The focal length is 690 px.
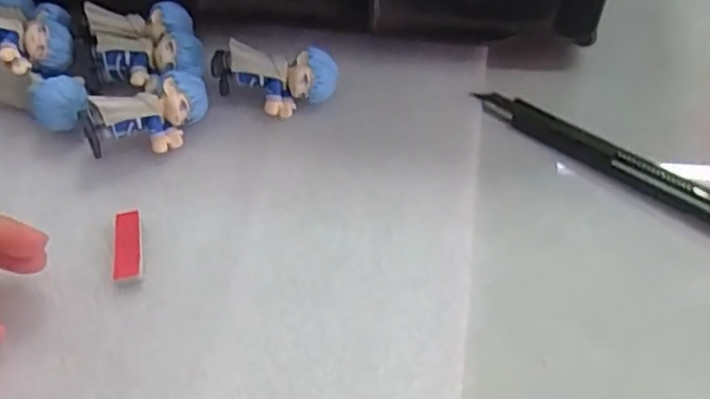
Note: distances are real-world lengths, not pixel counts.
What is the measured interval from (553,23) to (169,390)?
0.269 m

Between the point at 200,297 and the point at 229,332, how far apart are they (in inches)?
0.91

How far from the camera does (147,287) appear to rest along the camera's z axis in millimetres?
307

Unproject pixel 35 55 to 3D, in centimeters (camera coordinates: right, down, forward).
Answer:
(-16.7, -7.5, 35.9)

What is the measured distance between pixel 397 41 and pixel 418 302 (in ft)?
0.537

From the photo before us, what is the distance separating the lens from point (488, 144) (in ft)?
1.156

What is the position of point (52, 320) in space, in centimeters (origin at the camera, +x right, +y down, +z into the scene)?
(-13.0, 5.2, 29.7)

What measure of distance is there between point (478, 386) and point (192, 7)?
267mm

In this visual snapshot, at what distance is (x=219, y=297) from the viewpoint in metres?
0.304

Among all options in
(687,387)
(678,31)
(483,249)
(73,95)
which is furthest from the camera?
(678,31)

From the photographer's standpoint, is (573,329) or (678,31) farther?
(678,31)

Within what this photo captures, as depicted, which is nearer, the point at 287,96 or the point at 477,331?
the point at 477,331

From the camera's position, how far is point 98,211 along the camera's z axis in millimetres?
331

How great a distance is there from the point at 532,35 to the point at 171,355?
0.251 metres

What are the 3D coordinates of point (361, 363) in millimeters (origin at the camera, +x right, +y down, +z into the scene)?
(3, 66, 279)

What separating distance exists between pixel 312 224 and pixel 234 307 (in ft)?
0.174

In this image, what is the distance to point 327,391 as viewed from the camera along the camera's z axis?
0.272 metres

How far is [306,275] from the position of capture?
0.308 metres

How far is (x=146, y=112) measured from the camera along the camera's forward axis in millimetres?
338

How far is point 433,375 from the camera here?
0.276 metres

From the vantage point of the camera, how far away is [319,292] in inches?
11.88

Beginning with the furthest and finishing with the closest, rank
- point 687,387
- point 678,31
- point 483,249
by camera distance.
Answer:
point 678,31, point 483,249, point 687,387

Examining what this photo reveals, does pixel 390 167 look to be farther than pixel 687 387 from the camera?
Yes
